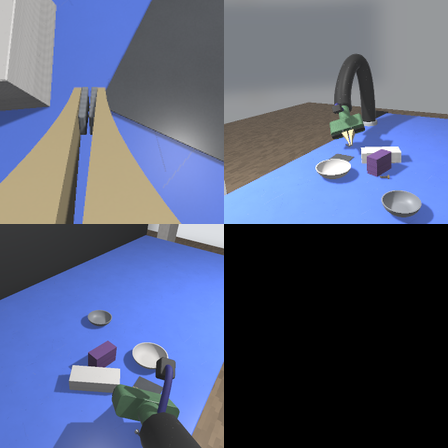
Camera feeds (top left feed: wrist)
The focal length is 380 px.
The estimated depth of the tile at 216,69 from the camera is 15.7 cm.
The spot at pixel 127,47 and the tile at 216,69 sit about 4.3 cm from each other.
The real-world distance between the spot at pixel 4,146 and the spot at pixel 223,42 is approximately 10.9 cm.
